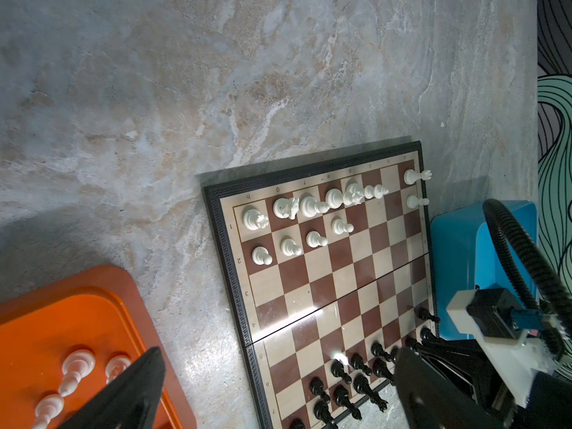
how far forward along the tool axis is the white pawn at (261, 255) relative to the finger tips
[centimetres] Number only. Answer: 12.3
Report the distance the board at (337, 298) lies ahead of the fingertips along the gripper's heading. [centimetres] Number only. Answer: 14.8
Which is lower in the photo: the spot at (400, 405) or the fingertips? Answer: the spot at (400, 405)
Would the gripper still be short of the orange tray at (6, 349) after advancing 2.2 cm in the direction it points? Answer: yes
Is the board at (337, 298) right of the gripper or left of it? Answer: right
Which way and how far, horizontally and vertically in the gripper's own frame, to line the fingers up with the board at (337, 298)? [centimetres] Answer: 6.9 to the right and 11.1 down
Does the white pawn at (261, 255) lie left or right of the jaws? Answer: left
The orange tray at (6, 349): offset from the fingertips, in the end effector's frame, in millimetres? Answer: 189 to the left, 62 down and 53 forward
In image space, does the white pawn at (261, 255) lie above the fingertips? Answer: yes
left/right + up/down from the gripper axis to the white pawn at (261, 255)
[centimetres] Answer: 1.4 to the left and 3.8 down
